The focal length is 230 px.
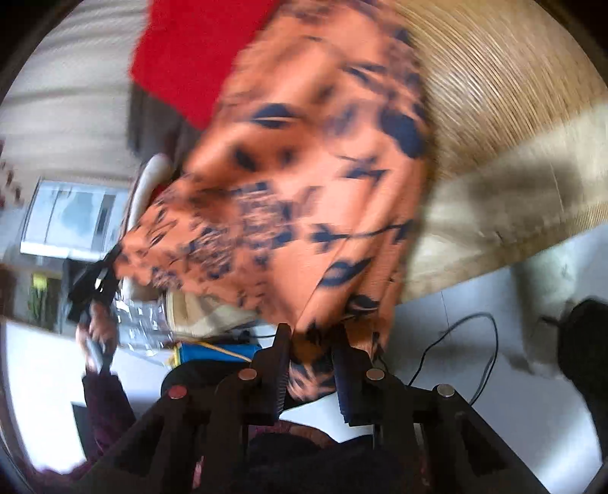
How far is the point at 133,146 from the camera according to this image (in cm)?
77.4

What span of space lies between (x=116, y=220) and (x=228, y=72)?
123.1 centimetres

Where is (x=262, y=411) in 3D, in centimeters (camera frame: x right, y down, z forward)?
(-1.5, 4.8, 6.6)

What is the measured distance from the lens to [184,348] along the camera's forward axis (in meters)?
0.95

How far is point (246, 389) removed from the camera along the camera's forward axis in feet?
0.23

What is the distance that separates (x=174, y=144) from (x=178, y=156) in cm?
5.4

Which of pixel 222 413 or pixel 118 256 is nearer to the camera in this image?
pixel 222 413

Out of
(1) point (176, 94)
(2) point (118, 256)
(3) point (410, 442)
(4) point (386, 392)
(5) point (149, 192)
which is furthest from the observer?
(5) point (149, 192)

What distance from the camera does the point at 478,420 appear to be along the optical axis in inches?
1.78

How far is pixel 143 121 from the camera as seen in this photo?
0.64m

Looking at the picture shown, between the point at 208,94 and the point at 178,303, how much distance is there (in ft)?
2.52

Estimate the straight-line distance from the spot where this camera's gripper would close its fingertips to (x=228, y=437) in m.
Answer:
0.08

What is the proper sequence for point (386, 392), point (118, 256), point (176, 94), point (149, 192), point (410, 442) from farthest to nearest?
point (149, 192), point (176, 94), point (118, 256), point (386, 392), point (410, 442)

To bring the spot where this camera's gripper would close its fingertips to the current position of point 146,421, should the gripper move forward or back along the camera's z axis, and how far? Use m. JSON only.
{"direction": "back", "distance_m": 0.080}

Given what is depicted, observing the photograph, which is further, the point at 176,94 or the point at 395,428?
the point at 176,94

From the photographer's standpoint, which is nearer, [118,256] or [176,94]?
[118,256]

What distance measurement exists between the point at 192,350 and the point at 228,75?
3.633 ft

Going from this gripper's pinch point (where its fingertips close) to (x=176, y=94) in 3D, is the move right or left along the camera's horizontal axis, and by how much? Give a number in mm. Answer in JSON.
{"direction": "left", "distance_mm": 412}

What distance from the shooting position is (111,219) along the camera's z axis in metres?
1.07

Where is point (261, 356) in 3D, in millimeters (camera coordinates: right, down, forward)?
(-20, 39, 94)

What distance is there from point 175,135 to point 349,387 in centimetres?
91.4

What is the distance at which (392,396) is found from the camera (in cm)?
6.4

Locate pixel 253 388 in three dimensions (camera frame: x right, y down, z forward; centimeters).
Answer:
(-1.9, 4.4, 7.4)

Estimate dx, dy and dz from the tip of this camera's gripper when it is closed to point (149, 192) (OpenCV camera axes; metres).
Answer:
(-0.555, -0.295, 0.521)

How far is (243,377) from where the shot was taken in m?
0.08

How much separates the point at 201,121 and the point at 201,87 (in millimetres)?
114

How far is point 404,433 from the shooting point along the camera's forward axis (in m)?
0.05
